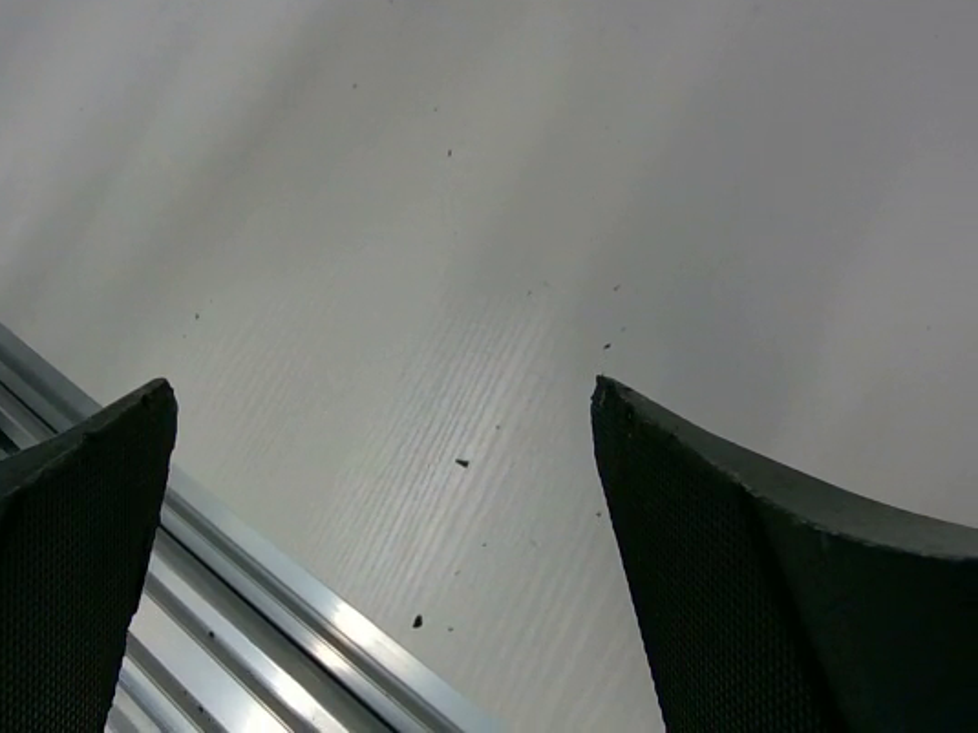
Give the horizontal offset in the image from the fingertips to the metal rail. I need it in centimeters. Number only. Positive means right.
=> -6.6
